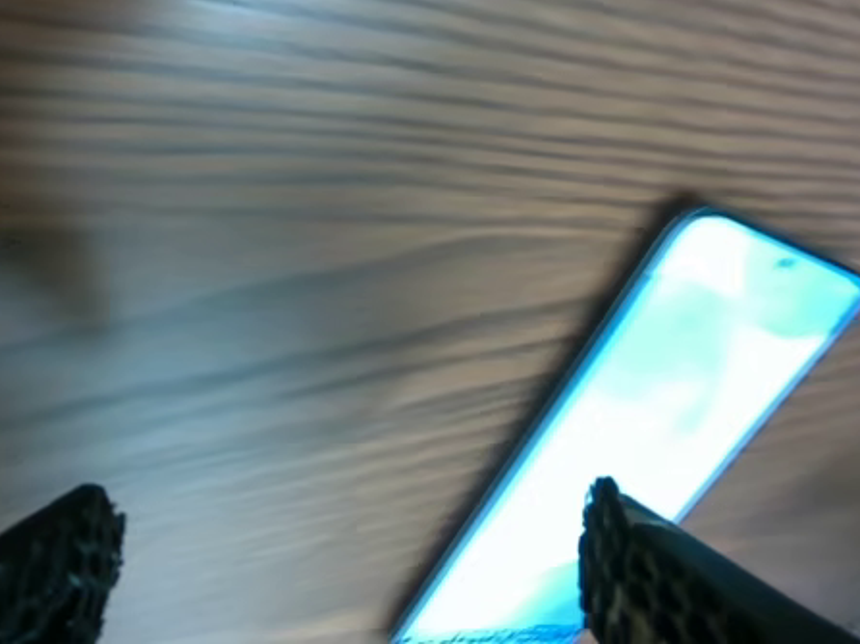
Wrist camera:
Q1. The phone: left or right of the hand? Format: JSON
A1. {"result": "right"}

Q2. Along the direction of approach, how far does the phone lie ahead of the tips, in cm? A rough figure will do. Format: JSON
A2. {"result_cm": 6}

